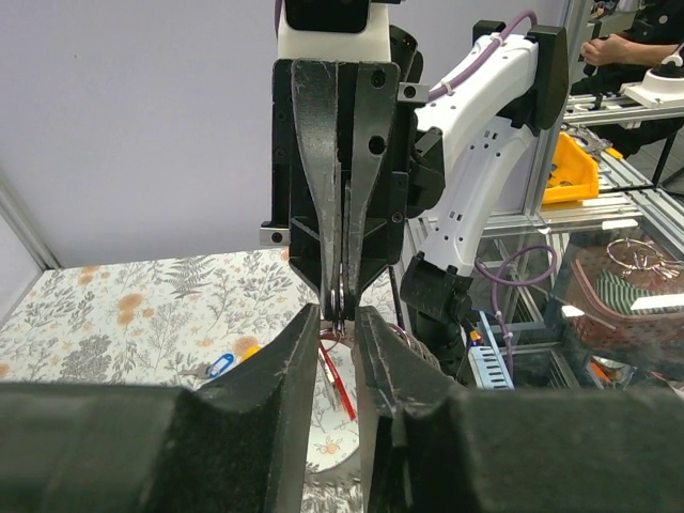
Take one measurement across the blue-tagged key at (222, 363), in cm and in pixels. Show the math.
True size ≈ 4.6 cm
Edges: (209, 377), (232, 354)
Size in pixels = √((232 - 209)² + (377 - 354)²) = 33 px
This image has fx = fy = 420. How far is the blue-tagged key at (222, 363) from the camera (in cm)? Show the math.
Distance = focal length · true size / size in pixels = 420 · 4.6 / 33 = 58.5 cm
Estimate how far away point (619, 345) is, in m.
0.590
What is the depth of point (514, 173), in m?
0.803
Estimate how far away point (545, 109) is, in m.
0.460
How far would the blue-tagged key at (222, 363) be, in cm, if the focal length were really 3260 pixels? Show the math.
Distance = focal length · true size / size in pixels = 3260 · 4.6 / 33 = 454.4 cm
